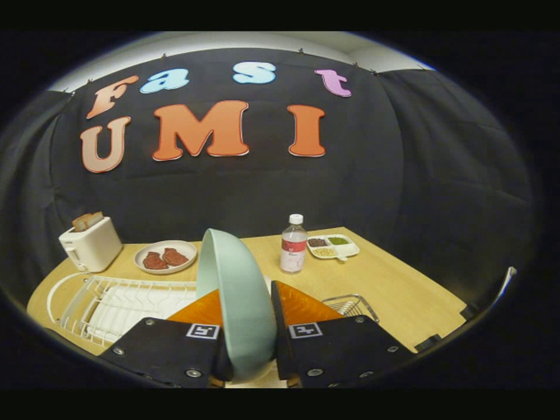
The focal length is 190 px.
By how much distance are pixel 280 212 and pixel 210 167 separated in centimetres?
29.9

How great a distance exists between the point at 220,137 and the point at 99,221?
50.2 cm

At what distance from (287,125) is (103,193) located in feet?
2.415

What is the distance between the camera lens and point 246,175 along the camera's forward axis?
0.616 meters

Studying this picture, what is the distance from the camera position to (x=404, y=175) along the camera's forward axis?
30.37 inches

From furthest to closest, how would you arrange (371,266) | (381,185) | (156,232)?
(381,185) → (156,232) → (371,266)

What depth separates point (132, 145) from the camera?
0.471 meters

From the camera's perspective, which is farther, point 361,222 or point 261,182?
point 361,222

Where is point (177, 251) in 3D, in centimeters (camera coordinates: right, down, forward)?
(-30.3, 14.3, 49.6)

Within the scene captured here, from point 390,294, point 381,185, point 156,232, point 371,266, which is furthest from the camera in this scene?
point 381,185

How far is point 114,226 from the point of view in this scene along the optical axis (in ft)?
1.730

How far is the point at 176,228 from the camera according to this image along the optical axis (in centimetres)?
60.3

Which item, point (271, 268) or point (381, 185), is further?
point (381, 185)

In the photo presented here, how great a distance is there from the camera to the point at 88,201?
466 millimetres

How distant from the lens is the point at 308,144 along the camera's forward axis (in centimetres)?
64.2

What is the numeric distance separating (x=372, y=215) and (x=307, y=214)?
1.102 ft

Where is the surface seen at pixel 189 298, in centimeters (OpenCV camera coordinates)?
(-17.8, 20.9, 32.0)

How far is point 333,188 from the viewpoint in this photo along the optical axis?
0.719 metres

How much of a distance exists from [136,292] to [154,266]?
0.112 metres

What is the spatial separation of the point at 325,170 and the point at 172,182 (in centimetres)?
54.4

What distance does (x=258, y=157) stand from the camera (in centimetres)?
61.0

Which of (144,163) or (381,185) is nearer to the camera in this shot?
(144,163)

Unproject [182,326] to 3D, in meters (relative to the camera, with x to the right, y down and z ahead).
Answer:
(-0.040, 0.058, 0.060)
